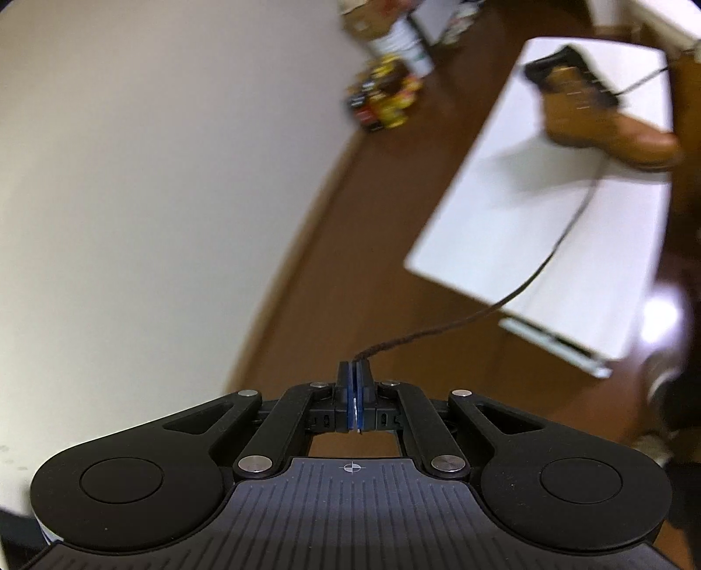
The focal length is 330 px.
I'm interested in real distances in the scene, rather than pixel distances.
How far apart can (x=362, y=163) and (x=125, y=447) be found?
1.972 metres

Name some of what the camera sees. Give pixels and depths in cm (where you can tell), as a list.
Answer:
- low white table (547,245): 38.7 cm
- dark brown lace (539,272)
- tan boot (604,118)

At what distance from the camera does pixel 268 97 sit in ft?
4.818

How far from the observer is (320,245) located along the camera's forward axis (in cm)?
176.8

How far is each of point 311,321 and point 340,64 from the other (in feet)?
5.128

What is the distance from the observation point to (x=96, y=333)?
1.190 m

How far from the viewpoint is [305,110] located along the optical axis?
1.641 metres

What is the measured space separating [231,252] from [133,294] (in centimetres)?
56.5

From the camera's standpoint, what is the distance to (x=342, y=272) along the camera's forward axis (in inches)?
62.51

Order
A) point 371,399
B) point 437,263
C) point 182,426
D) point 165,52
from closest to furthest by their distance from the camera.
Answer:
point 182,426 → point 371,399 → point 437,263 → point 165,52

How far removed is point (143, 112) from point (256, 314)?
1266mm

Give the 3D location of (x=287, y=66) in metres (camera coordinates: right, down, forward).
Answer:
(-0.357, -1.227, 1.467)

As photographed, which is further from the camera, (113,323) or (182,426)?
(113,323)

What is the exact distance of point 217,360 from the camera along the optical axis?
5.663ft

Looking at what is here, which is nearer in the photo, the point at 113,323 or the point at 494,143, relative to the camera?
the point at 494,143

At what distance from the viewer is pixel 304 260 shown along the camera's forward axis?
178.8 centimetres

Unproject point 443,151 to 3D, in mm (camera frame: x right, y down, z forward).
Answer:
(466, -703, 1511)

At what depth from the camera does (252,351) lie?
5.734 ft
